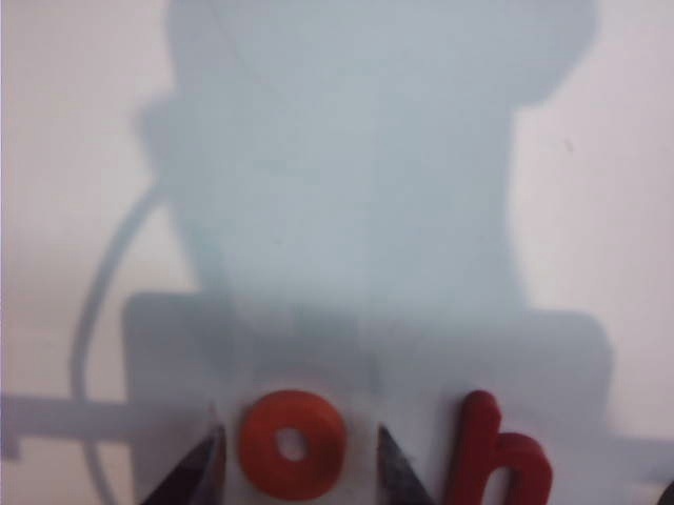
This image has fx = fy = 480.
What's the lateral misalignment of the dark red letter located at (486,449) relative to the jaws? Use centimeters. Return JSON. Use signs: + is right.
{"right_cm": 3.9}
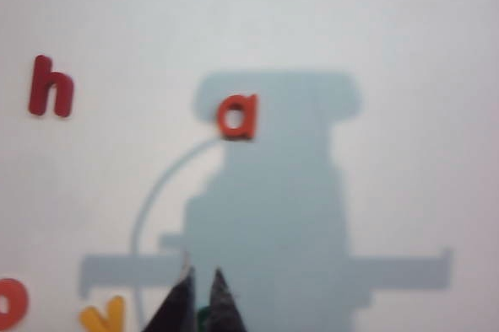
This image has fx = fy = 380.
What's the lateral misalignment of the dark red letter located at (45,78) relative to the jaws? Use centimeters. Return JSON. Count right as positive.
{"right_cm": -9.6}
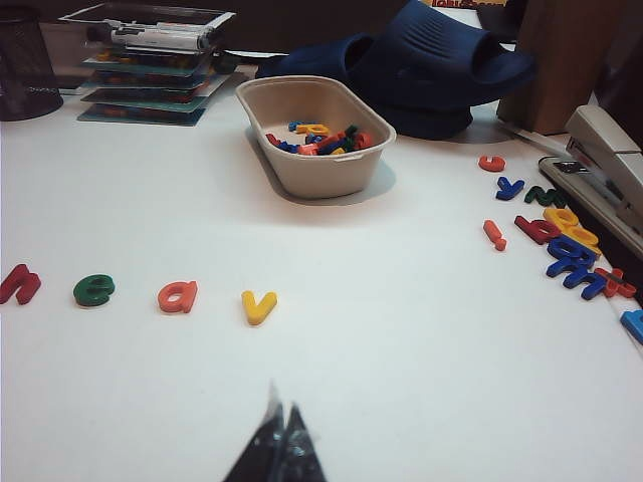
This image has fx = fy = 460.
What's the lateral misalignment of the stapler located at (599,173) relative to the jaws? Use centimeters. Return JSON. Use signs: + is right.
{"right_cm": 23.6}
